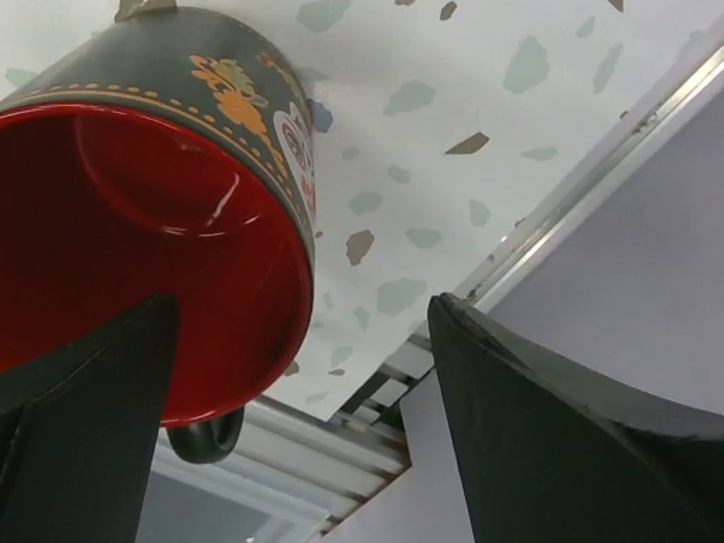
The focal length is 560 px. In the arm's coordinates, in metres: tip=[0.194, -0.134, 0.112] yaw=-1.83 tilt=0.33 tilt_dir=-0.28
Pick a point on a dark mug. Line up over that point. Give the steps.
Dark mug: at (144, 171)
Where the gripper would land: (300, 304)
Offset right in the image: about -0.068 m
Offset up in the image: about -0.009 m, ignoring height (the point only appears above the landing spot because of the viewpoint)
Image right, in the arm's axes = (cos(yaw), sin(yaw)) = (cos(-1.83), sin(-1.83)) = (-0.256, -0.967)
Image up, in the arm's axes = (-sin(yaw), cos(yaw)) = (0.967, -0.256)
Move = offset right * image right + offset up * image up = -0.068 * (-0.256, -0.967) + (-0.009) * (0.967, -0.256) = (0.009, 0.068) m
Goal = tip + move = (0.194, -0.134) + (0.009, 0.068) = (0.203, -0.066) m
Length of the move = sqrt(0.009^2 + 0.068^2) = 0.069 m
Lined up before moving (within 0.02 m)? 0.069 >= 0.02, so no
